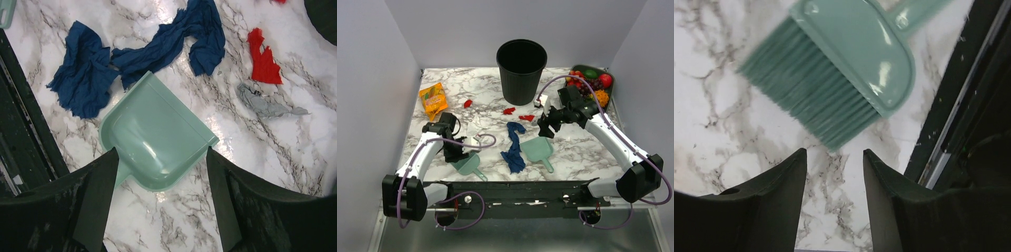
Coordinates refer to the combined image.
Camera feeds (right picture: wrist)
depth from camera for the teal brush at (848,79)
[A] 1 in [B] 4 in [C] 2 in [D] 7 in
D
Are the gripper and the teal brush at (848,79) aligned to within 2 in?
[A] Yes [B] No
A
